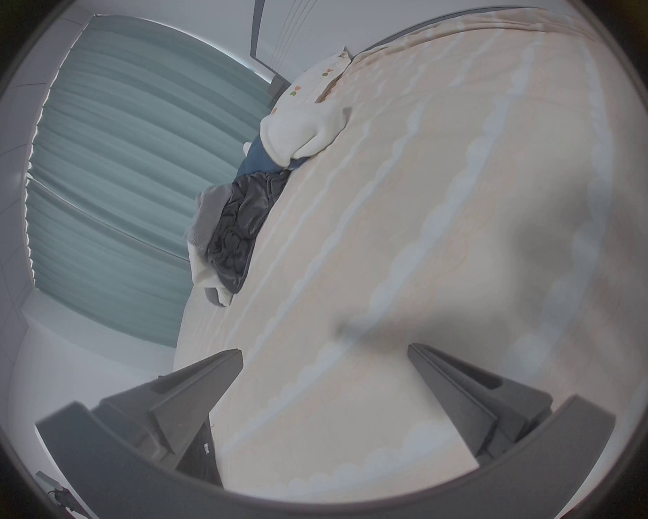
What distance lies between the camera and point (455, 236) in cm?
8.7

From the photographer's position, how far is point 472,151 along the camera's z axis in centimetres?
8.8

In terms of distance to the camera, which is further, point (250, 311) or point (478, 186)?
point (250, 311)

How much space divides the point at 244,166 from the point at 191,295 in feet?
3.954

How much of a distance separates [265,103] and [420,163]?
5.253ft

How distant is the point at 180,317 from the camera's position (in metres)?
1.792

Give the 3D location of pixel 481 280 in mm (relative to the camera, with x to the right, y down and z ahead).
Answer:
(76, 10, 70)

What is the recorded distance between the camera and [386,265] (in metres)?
0.115

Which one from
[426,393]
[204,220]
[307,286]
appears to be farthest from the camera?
[204,220]

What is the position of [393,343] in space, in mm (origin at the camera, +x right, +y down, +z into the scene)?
(39, 47, 93)

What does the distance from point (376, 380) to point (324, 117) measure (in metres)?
0.329

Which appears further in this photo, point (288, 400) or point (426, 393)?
point (288, 400)

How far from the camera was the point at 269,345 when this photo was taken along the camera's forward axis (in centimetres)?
18.0

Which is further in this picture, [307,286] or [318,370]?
[307,286]

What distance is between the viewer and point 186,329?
82.3 centimetres

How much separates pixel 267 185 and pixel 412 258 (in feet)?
1.072

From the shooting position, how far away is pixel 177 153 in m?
1.029

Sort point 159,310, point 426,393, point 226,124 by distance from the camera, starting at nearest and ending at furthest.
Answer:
point 426,393
point 226,124
point 159,310

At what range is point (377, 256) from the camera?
0.402 feet

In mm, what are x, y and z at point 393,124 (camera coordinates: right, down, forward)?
(76, -148, 163)

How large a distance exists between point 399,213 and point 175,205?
1.767 meters

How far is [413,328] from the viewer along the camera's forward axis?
0.288 feet

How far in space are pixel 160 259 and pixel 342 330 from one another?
6.714ft
